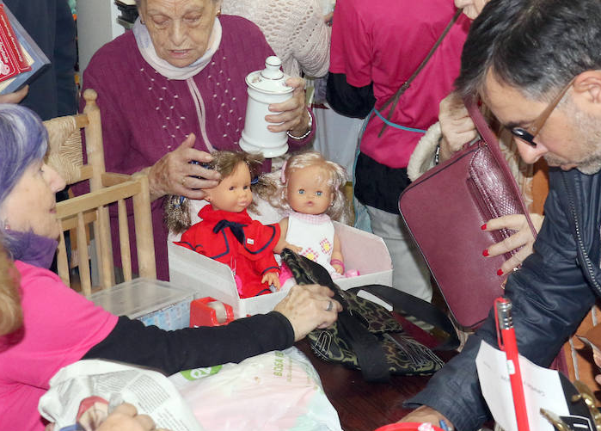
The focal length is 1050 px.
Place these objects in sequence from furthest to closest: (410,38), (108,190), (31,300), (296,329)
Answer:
(410,38), (108,190), (296,329), (31,300)

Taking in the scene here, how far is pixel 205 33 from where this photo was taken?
2.79 m

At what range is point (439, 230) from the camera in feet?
7.65

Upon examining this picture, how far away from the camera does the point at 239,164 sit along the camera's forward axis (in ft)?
8.90

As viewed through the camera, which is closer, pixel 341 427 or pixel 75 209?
pixel 341 427

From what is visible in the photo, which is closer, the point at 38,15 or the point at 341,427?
the point at 341,427

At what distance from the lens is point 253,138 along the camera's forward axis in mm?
2731

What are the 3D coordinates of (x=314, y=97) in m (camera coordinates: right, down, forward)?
(0.05, -0.41, 3.66)

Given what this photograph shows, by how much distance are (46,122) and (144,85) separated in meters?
0.34

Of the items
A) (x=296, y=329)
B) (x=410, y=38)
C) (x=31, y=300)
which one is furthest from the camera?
(x=410, y=38)

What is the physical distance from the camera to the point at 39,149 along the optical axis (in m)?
1.87

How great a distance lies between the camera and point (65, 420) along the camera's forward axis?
1526mm

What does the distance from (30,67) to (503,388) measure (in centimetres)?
189

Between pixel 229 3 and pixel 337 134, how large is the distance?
0.81 meters

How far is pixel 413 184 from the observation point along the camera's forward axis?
2352 mm

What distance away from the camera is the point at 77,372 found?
5.28 ft

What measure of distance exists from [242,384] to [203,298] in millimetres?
459

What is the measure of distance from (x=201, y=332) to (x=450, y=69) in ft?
4.22

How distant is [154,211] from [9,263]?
1.34 m

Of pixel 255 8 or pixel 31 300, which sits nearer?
pixel 31 300

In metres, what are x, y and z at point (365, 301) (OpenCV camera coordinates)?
(0.15, 0.19, 2.32)

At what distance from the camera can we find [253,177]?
284 centimetres

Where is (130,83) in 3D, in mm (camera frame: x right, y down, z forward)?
(-455, -354, 2839)
